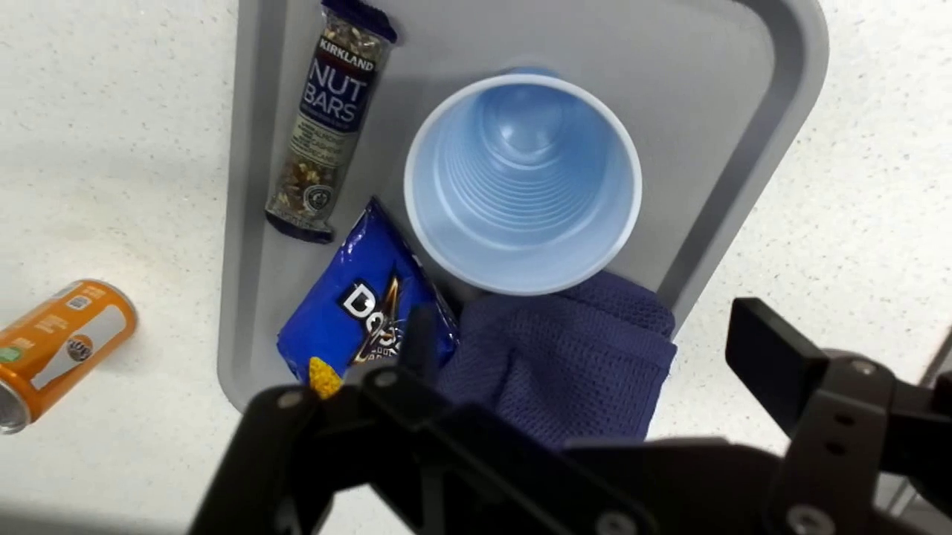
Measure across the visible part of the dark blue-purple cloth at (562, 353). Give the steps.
True size ≈ 12.2 cm
Edge pixels: (462, 315), (659, 391)
Size in pixels = √((659 - 462)² + (391 - 315)²) = 211 px
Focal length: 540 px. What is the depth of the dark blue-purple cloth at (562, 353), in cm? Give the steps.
Distance from the camera = focal length · true size / size in pixels = 540 · 12.2 / 211 = 31.2 cm
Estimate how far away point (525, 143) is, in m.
0.32
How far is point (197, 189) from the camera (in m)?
0.36
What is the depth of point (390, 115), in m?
0.32
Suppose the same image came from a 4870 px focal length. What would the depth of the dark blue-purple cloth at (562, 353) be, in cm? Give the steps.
Distance from the camera = focal length · true size / size in pixels = 4870 · 12.2 / 211 = 281.6 cm
